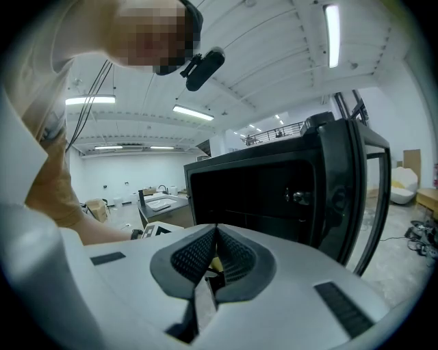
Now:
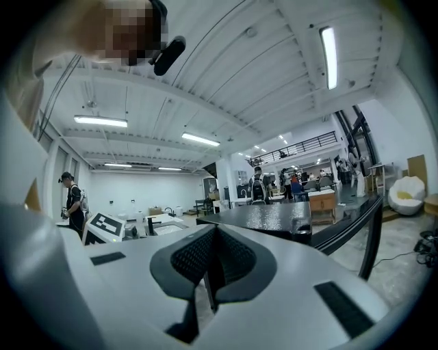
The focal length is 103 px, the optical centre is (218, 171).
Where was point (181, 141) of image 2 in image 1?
[173, 116]
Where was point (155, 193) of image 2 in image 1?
[148, 174]
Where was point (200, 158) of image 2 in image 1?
[193, 136]
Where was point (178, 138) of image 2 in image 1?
[170, 113]
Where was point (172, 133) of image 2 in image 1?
[163, 108]
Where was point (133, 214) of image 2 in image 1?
[127, 196]
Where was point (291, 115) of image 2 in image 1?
[288, 92]
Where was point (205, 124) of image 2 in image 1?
[198, 97]
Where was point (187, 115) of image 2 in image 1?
[179, 87]
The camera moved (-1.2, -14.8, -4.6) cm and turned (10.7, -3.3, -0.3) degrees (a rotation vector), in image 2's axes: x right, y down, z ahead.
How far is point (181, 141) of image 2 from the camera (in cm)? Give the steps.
Match in image 1: (173, 116)
Lens distortion: too large to triangulate
Depth by eye: about 321.2 cm
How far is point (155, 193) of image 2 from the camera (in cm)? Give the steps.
Match in image 1: (148, 174)
Lens distortion: too large to triangulate
Depth by eye: about 475.8 cm
